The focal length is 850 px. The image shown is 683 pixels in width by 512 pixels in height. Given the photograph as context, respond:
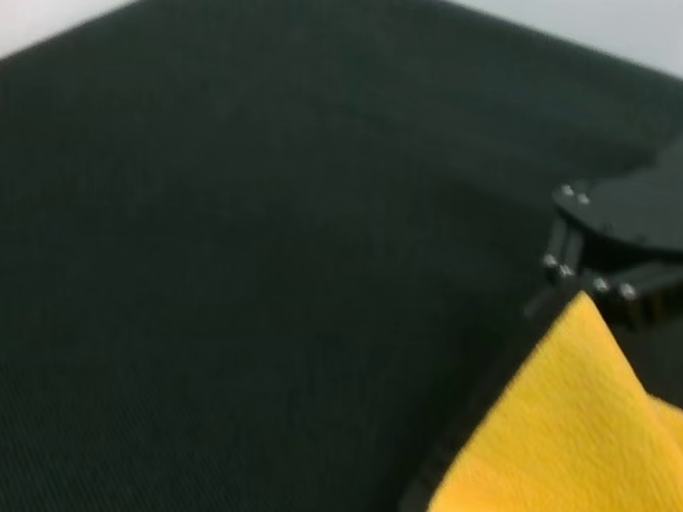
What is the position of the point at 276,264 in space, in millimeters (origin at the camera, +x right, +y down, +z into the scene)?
(-30, 4, 395)

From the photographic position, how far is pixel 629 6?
2.516ft

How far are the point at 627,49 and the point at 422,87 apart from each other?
0.850ft

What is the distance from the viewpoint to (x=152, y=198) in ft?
1.368

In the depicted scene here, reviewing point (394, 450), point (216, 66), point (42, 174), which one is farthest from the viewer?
point (216, 66)

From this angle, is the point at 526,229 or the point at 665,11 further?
the point at 665,11

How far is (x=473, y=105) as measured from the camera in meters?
0.603

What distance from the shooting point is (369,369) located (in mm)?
349

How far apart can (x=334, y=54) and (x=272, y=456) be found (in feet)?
1.296

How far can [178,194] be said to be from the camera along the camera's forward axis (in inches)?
16.77

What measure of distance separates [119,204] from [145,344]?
9.8cm

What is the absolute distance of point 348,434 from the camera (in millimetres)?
317

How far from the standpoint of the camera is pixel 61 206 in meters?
0.394

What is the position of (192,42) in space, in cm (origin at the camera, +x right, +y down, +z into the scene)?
(-10.3, -14.8, 59.1)

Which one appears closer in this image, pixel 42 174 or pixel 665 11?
pixel 42 174

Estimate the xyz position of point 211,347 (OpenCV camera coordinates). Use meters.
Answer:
(-0.052, 0.036, 0.340)

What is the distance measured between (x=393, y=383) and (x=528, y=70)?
41.3 centimetres

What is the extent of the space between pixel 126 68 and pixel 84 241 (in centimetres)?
18.9

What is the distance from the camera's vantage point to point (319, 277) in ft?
1.292

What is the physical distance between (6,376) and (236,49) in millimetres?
350

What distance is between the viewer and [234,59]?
58.3 cm

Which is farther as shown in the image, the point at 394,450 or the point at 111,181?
the point at 111,181

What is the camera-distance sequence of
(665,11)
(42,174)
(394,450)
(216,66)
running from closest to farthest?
(394,450), (42,174), (216,66), (665,11)
